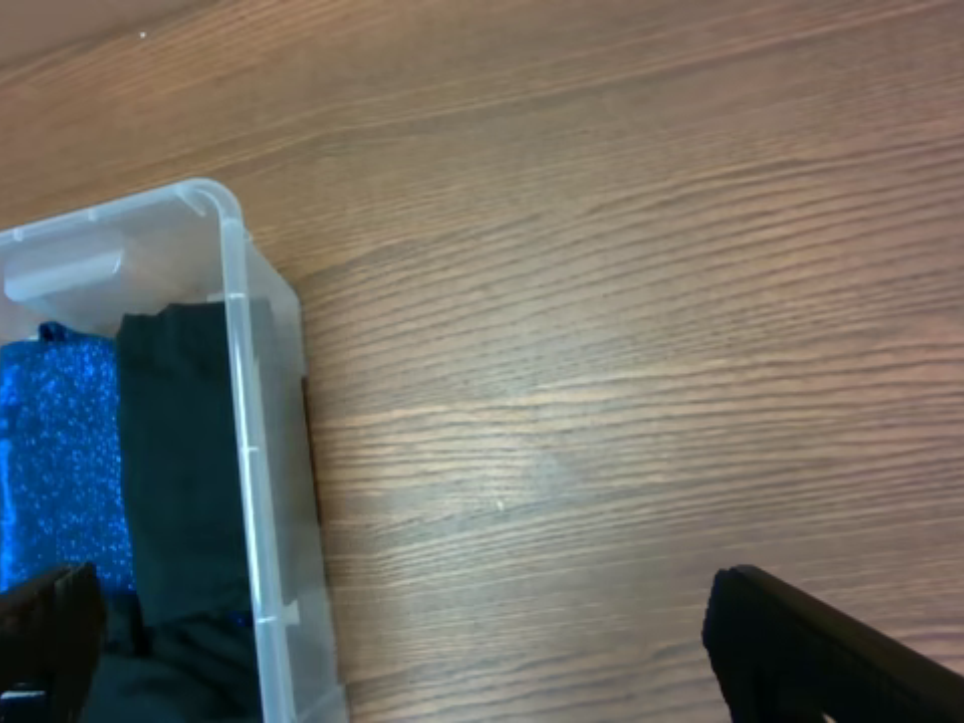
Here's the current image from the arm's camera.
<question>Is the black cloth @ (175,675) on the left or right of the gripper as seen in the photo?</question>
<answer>left</answer>
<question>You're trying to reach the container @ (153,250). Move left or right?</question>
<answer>left</answer>
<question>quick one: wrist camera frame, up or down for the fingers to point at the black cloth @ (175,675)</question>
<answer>down</answer>
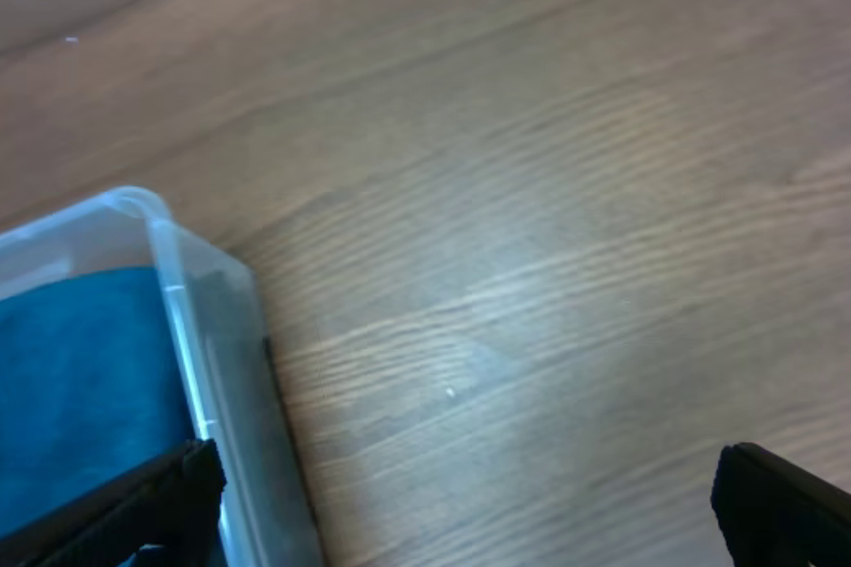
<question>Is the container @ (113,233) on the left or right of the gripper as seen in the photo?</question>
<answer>left</answer>
